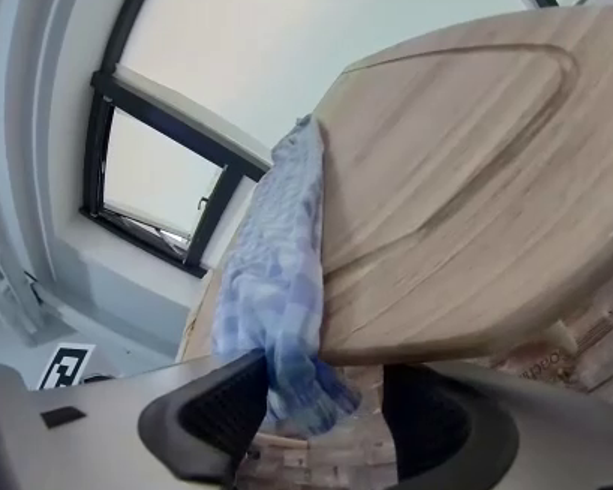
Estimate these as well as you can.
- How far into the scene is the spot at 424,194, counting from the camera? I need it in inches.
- ~2.9 in
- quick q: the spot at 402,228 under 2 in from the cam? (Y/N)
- N
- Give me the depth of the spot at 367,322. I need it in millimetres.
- ~74 mm
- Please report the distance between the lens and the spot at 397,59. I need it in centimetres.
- ~18.0 cm
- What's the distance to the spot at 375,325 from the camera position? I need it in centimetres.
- ~7.0 cm
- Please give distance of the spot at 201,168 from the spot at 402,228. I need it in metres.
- ~1.395 m
